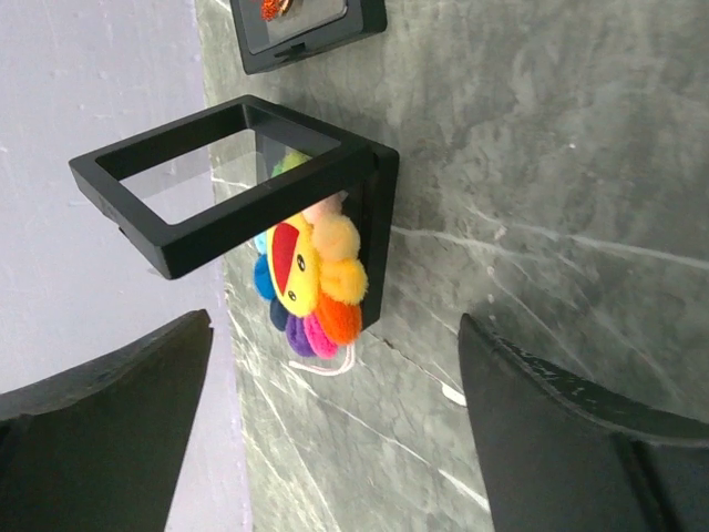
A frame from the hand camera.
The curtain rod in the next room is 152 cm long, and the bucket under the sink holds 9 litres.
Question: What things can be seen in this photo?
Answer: There is an open black case, a plush flower with a smiling face, part of a second black case, and two dark gripper fingers on a marbled surface.

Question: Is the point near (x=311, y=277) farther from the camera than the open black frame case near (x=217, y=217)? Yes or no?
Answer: Yes

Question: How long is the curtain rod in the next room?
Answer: 152 cm

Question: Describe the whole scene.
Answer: A gripper's two dark fingers reach in over a grey marbled surface, next to a pale lilac area on the left. Between and beyond them is an open black case with a clear panel, with a colourful smiling plush flower in it. Part of another black case with something orange-red in it shows at the top edge.

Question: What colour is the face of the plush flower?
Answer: The face of the plush flower is yellow.

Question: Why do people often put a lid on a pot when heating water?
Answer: A lid keeps heat and steam in, so the water boils sooner.

